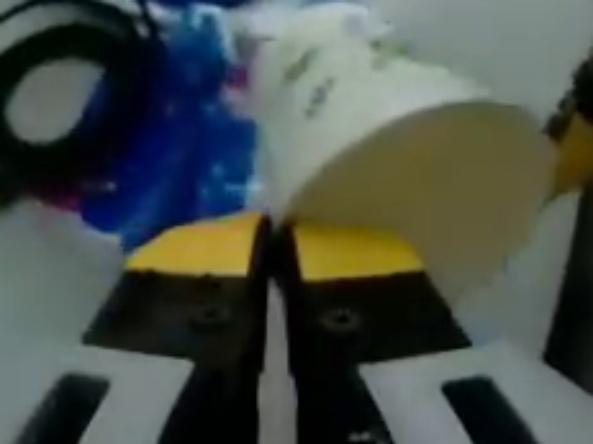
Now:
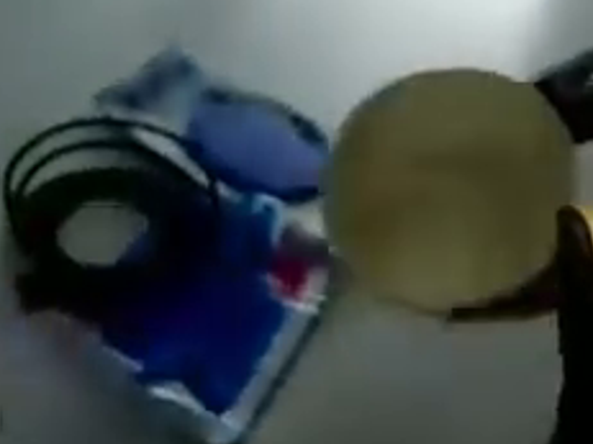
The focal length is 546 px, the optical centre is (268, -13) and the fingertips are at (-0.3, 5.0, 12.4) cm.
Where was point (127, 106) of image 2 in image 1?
out of view
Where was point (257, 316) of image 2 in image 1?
[229, 140]
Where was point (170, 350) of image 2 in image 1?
[150, 206]
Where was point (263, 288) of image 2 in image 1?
[227, 108]
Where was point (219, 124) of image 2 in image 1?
out of view
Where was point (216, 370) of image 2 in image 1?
[203, 211]
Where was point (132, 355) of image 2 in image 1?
[111, 229]
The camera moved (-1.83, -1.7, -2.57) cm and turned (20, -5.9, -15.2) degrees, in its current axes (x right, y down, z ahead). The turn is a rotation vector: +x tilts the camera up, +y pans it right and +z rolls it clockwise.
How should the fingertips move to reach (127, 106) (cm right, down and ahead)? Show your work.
Match in image 1: out of view, so can't triangulate
Depth ≈ 36.3 cm
Right of the camera ≈ -9.8 cm
Down from the camera ≈ 8.2 cm
Offset = (right, down, depth) − fingertips = (-9.8, 8.2, 36.3) − (-0.3, 5.0, 12.4) = (-9.5, 3.2, 23.9) cm
If I closed now, would that point be between the fingertips? no
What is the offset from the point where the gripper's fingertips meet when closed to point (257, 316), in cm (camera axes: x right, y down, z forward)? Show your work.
Match in image 1: (229, 140)
Lens distortion: too large to triangulate
Depth ≈ 24.5 cm
Right of the camera ≈ -0.5 cm
Down from the camera ≈ 17.0 cm
Offset = (right, down, depth) − fingertips = (-0.5, 17.0, 24.5) − (-0.3, 5.0, 12.4) = (-0.2, 12.0, 12.1) cm
If I closed now, would that point be between the fingertips? no
